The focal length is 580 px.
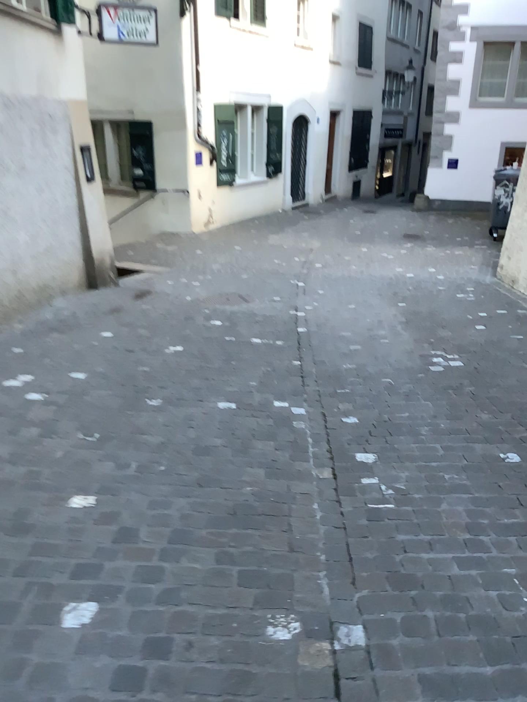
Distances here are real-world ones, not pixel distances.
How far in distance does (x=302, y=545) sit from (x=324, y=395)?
5.55ft

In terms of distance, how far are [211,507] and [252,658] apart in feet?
2.69

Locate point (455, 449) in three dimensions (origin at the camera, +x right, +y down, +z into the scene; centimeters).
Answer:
(98, 54, 296)

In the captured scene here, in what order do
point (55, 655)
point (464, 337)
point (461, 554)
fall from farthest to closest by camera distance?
point (464, 337) > point (461, 554) > point (55, 655)

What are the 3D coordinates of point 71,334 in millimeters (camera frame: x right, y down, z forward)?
(-1625, -75, 4957)

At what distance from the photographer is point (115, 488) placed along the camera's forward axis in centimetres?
248

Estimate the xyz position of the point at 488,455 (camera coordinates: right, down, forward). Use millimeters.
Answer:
(1124, 557, 2896)

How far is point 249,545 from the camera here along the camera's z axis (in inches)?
83.9

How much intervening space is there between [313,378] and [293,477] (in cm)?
147

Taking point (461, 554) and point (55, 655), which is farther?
point (461, 554)

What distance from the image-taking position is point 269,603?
1.83 m

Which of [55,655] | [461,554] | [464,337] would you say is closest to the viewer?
[55,655]

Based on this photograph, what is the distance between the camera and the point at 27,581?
6.11 feet

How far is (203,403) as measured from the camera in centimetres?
355

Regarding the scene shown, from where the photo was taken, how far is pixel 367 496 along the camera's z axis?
2504 millimetres

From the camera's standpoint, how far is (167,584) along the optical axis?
1.90m

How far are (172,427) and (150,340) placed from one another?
1.83 metres

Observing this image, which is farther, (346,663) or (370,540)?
(370,540)

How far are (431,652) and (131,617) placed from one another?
0.87 meters

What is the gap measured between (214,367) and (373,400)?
1213 millimetres

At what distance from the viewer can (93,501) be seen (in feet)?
7.73

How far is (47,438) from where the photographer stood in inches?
115
